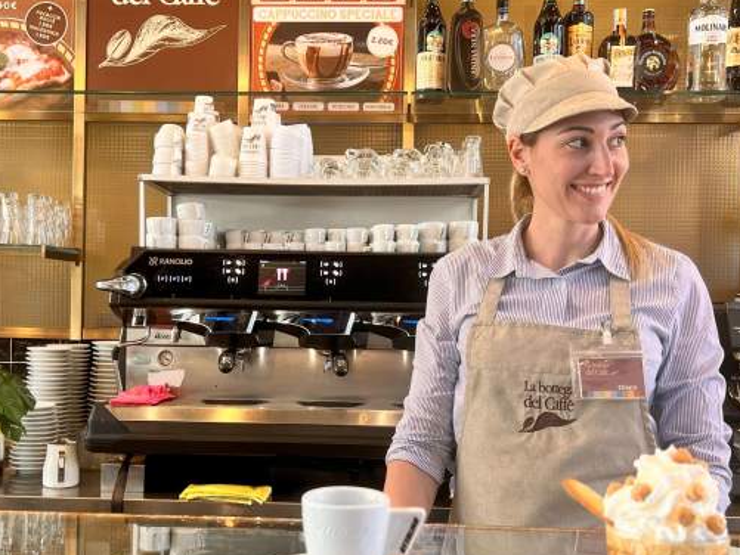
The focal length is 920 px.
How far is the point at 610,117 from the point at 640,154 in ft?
7.25

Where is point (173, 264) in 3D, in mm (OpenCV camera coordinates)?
(-661, -42, 3075)

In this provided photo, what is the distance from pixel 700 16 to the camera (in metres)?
3.43

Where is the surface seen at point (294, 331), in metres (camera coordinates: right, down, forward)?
(-0.26, 0.18, 3.11)

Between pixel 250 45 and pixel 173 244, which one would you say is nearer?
pixel 173 244

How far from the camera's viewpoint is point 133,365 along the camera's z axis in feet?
10.6

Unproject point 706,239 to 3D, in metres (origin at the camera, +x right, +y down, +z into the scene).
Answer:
(1.40, -0.15, 3.86)

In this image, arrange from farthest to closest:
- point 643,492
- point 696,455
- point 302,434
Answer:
point 302,434 > point 696,455 > point 643,492

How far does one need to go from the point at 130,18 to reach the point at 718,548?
3637mm

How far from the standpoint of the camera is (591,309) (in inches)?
74.9

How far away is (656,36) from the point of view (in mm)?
3536

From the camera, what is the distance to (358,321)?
3.13m

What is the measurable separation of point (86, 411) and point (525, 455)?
7.67ft

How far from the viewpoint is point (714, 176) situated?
3.85 meters

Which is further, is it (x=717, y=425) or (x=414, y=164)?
(x=414, y=164)

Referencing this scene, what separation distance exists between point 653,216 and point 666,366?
213 centimetres

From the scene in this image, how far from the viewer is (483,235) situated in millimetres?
3390

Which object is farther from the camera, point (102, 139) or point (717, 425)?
point (102, 139)

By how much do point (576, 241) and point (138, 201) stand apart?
2492mm

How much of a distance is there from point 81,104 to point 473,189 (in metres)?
1.71

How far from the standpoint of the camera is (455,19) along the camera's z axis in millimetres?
3523

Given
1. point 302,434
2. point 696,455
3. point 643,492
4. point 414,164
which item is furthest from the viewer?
point 414,164

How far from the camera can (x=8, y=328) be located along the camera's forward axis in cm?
393
